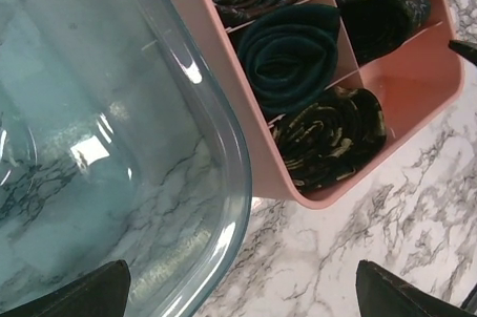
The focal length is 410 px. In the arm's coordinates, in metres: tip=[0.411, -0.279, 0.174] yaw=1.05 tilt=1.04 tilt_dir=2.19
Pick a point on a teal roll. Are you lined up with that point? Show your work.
Teal roll: at (291, 50)
Where the gripper would land if it went straight down: (114, 252)
Offset right in the picture ≈ 0.091 m
Offset up in the picture ≈ 0.131 m
Picture right, in the arm's axes = (cos(yaw), sin(yaw)) = (cos(1.05), sin(1.05)) = (0.498, 0.867)
Picture up, in the arm's axes = (-sin(yaw), cos(yaw)) = (-0.867, 0.498)
Move = offset right * picture right + offset up * picture up = 0.091 * (0.498, 0.867) + 0.131 * (-0.867, 0.498) = (-0.068, 0.144) m
New position = tip + move = (0.411, -0.279) + (-0.068, 0.144) = (0.343, -0.135) m
Length of the move = sqrt((-0.068)^2 + 0.144^2) = 0.159 m
Lined up (within 0.02 m)? 0.159 >= 0.02, so no
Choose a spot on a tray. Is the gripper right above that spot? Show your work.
Tray: at (422, 77)
Where the gripper would land if it went straight down: (114, 252)
Offset right in the picture ≈ 0.271 m
Offset up in the picture ≈ 0.158 m
Picture right, in the arm's axes = (cos(yaw), sin(yaw)) = (cos(1.05), sin(1.05)) = (0.498, 0.867)
Picture up, in the arm's axes = (-sin(yaw), cos(yaw)) = (-0.867, 0.498)
Move = offset right * picture right + offset up * picture up = 0.271 * (0.498, 0.867) + 0.158 * (-0.867, 0.498) = (-0.002, 0.314) m
New position = tip + move = (0.411, -0.279) + (-0.002, 0.314) = (0.409, 0.035) m
Length of the move = sqrt((-0.002)^2 + 0.314^2) = 0.314 m
Lined up (within 0.02 m)? 0.314 >= 0.02, so no
